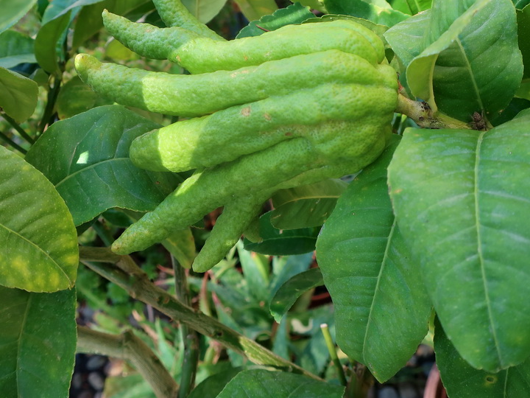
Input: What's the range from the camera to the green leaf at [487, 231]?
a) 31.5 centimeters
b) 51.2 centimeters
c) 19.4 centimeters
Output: a) 31.5 centimeters
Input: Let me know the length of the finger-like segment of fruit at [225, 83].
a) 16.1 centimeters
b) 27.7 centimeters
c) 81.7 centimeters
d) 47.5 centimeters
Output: a) 16.1 centimeters
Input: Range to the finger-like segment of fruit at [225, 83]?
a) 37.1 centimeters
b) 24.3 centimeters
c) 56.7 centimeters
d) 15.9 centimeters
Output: a) 37.1 centimeters
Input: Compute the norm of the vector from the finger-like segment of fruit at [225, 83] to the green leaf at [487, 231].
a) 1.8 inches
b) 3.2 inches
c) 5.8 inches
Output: c) 5.8 inches
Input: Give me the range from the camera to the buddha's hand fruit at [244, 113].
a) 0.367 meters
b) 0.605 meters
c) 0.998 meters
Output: a) 0.367 meters
